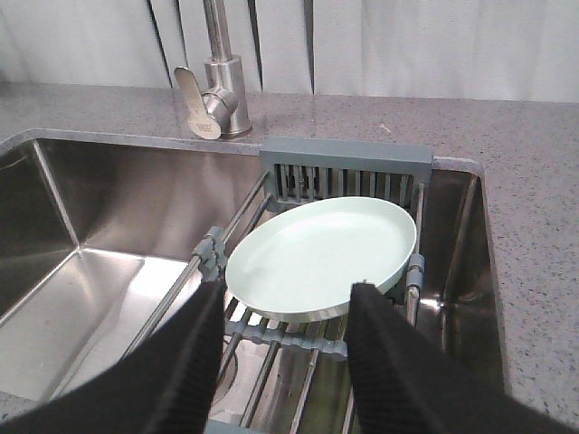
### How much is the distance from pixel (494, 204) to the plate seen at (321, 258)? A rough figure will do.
about 16 centimetres

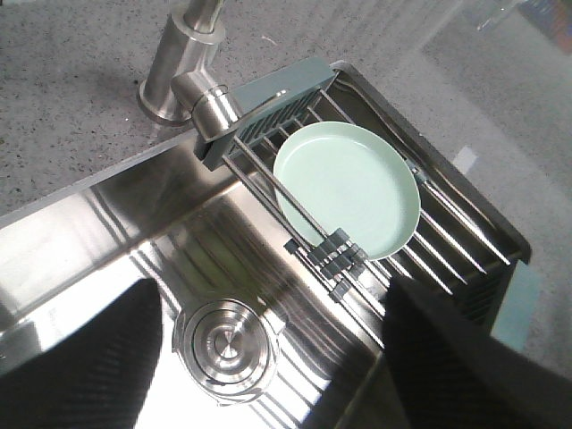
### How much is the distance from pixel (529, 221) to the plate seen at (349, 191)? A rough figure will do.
about 26 centimetres

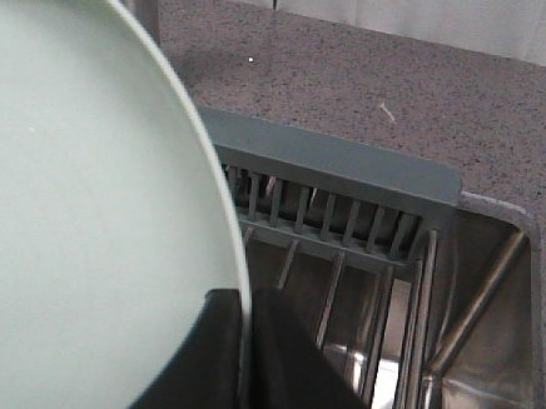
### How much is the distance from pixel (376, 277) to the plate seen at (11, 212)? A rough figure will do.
about 28 centimetres

